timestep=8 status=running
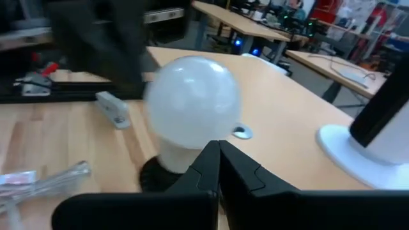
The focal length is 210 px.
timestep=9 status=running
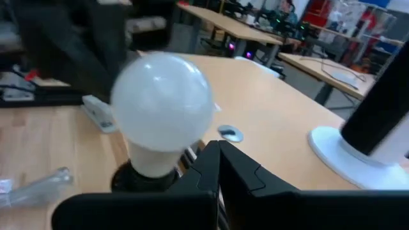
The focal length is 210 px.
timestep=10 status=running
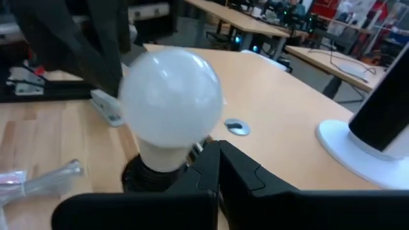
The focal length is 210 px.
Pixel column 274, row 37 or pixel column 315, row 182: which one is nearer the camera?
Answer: Pixel column 315, row 182.
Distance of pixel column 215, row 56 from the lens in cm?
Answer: 110.4 centimetres.
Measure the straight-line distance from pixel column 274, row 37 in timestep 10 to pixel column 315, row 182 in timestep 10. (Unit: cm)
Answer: 294.7 centimetres.
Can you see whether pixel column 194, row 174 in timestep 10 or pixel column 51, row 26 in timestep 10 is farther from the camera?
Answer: Pixel column 51, row 26 in timestep 10.
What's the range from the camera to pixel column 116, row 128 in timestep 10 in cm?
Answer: 47.8 centimetres.
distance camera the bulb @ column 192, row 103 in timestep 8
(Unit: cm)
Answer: 11.1 centimetres.
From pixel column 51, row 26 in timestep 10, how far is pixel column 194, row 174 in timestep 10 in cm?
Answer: 14.2 centimetres.
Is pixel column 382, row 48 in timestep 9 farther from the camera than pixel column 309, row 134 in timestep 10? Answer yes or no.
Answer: Yes.
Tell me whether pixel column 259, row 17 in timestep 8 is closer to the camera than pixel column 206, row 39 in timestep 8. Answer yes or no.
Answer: Yes.
